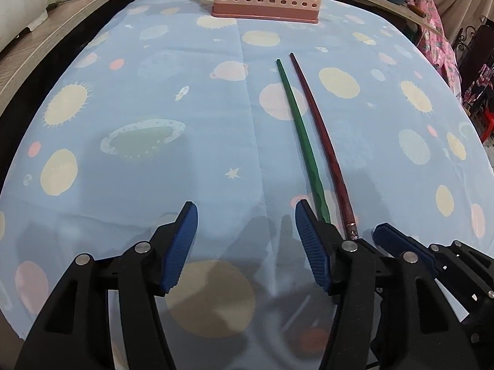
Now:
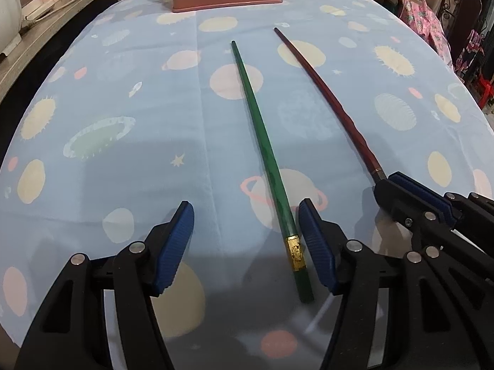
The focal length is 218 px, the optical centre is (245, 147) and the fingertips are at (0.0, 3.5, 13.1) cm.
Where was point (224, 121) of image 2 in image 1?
[275, 141]
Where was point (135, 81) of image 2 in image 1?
[182, 85]
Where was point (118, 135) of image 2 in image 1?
[167, 138]
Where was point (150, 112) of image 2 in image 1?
[200, 121]
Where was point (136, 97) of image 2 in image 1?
[185, 102]
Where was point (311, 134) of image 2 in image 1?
[350, 162]
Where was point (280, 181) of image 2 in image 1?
[324, 202]
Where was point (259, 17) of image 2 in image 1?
[299, 37]
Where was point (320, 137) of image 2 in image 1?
[357, 166]
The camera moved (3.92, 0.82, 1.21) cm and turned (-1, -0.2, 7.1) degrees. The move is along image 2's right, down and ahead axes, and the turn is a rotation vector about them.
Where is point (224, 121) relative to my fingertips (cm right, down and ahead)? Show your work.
In image 1: (275, 141)
Lens distortion: small
With the camera's turn undone = (275, 141) rotated by (1, 0.2, -7.1) degrees = (275, 133)
Disparity in x = 275 - 224 = 51 px
Pixels from centre = 275 - 245 = 30 px
Depth = (focal length * move right - pixels from centre * move ahead) / disparity = (218 * 3.92 - 30 * 1.21) / 51 = (854.56 - 36.3) / 51 = 818.26 / 51 = 16.0 cm
Right of the camera = (x - centre x) * depth / focal length = (224 - 245) * 16.0 / 218 = -1.5 cm
Down from the camera = (y - centre y) * depth / focal length = (121 - 147) * 16.0 / 218 = -1.9 cm
Offset = (right, down, depth) - fingertips = (-1.5, -1.9, 16.0) - (0.0, 3.5, 13.1) = (-1.5, -5.4, 2.9) cm
Between the fingers? no
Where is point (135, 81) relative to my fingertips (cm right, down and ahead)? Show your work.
In image 1: (182, 85)
Lens distortion: too large to triangulate
Estimated depth: about 18.9 cm
Right of the camera: about -10.8 cm
Down from the camera: about -6.5 cm
Offset = (right, down, depth) - fingertips = (-10.8, -6.5, 18.9) - (0.0, 3.5, 13.1) = (-10.8, -10.0, 5.8) cm
Between the fingers? no
